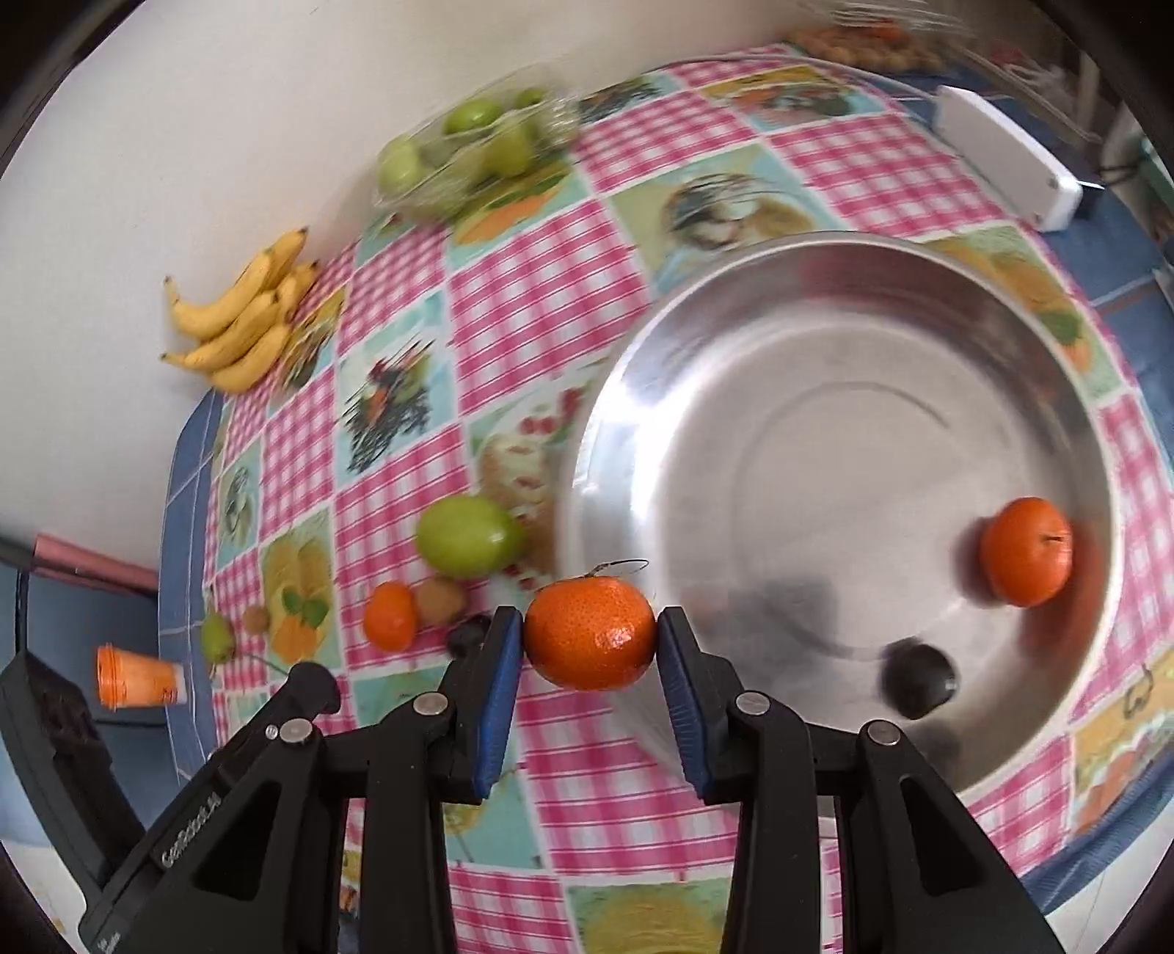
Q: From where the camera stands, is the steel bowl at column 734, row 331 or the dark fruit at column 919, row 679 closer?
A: The nearer one is the dark fruit.
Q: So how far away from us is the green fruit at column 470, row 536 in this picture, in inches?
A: Maybe 7.7 in.
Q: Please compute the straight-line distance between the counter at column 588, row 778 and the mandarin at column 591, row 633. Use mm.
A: Roughly 112 mm.
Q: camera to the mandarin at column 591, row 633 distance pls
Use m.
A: The camera is 0.110 m from the mandarin at column 591, row 633.
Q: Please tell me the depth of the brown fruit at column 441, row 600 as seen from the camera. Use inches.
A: 8.1 in, roughly.
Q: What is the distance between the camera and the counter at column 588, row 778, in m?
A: Approximately 0.176 m.
